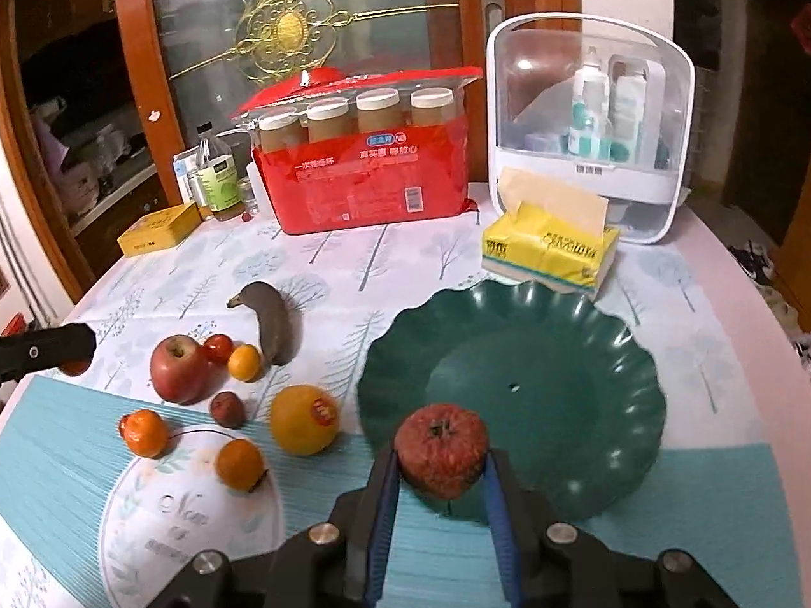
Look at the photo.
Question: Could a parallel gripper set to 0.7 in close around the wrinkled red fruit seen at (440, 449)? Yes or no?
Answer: No.

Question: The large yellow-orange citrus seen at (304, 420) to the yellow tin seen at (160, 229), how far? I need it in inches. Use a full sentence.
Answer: The distance of the large yellow-orange citrus seen at (304, 420) from the yellow tin seen at (160, 229) is about 23.5 in.

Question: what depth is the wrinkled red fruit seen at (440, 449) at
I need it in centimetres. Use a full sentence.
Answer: The distance from the camera to the wrinkled red fruit seen at (440, 449) is 11.0 cm.

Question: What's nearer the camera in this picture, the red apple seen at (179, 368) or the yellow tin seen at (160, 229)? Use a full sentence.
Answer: Of the red apple seen at (179, 368) and the yellow tin seen at (160, 229), the camera is closer to the red apple.

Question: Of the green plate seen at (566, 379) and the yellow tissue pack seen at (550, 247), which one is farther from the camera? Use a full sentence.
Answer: Comparing the green plate seen at (566, 379) and the yellow tissue pack seen at (550, 247), the more distant object is the yellow tissue pack.

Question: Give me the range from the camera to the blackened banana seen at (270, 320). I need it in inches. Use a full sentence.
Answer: The camera sees the blackened banana seen at (270, 320) at a depth of 14.1 in.

